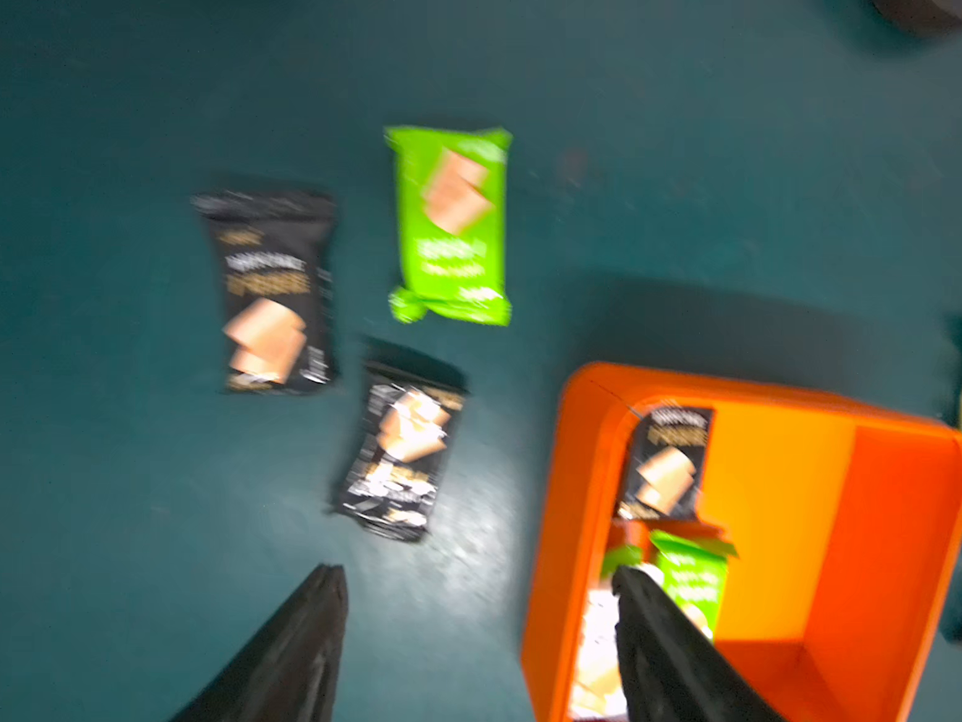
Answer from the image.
From the camera's view, if the gripper moved a little leftward, would the space between it and the black cookie packet at pixel x=385, y=495 get larger or smaller? Answer: smaller
After mirroring the image top-to-bottom, on which side of the gripper, left or right, would the black cookie packet at pixel x=385, y=495 sit? Answer: left
Going from the top of the image toward the bottom, which do you get to later: the black cookie packet at pixel x=385, y=495 or the green packet at pixel x=451, y=167? Answer: the black cookie packet
